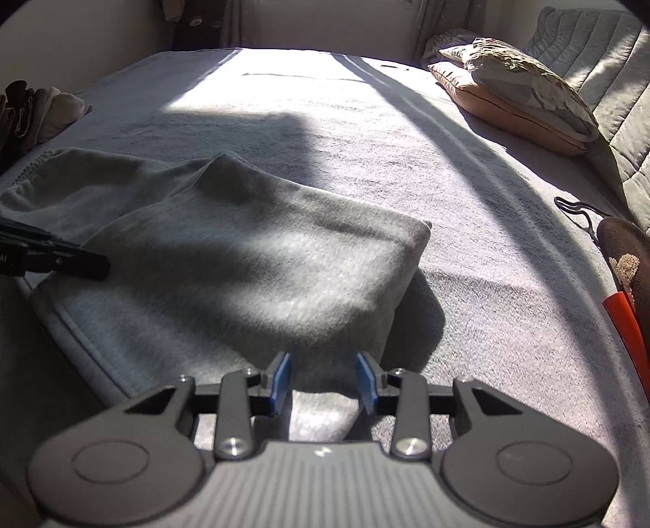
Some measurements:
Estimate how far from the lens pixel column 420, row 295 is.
22.0 centimetres
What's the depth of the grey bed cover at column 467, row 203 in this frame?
31.9 centimetres
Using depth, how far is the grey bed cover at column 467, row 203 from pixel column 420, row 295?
17.3 centimetres
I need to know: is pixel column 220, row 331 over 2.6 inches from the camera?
yes
